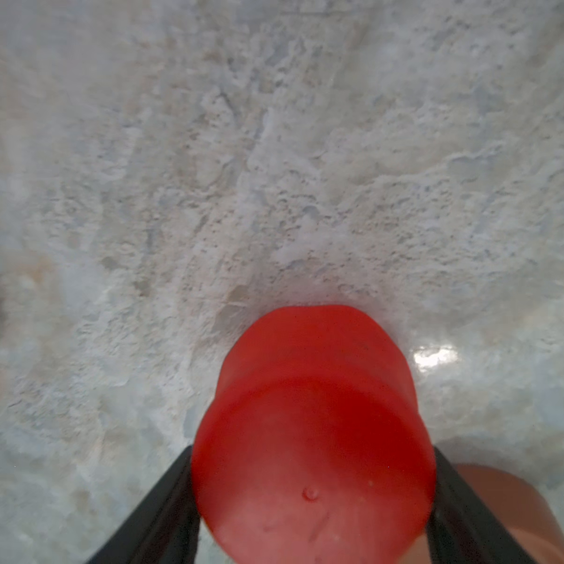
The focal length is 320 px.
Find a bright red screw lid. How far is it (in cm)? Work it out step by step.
Position in the image: (314, 463)
Edges: (196, 434), (427, 434)
Apparent size = 427 - 196 = 231 px
Physical size ≈ 5.6 cm
Depth = focal length * physical size / apparent size = 320 * 5.6 / 231 = 7.8 cm
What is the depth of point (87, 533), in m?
0.16
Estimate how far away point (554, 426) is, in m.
0.12
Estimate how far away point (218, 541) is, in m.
0.08
